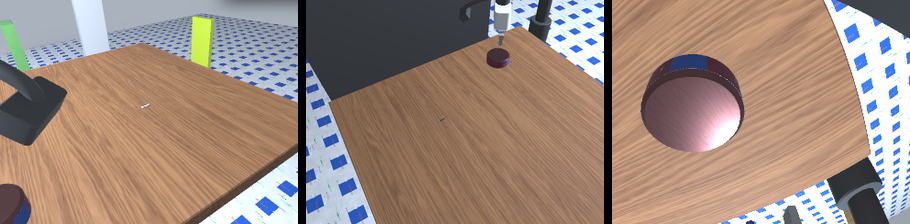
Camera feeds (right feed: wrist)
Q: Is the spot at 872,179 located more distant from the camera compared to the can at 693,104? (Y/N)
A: Y.
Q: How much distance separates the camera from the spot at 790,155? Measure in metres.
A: 0.285 m, roughly.
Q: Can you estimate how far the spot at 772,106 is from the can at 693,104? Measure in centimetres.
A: Approximately 8.7 cm.
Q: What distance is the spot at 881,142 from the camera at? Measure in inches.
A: Roughly 71.9 in from the viewpoint.
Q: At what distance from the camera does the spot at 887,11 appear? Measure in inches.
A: The spot at 887,11 sits about 18.1 in away.
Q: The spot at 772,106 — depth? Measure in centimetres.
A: I'd say 23.2 cm.
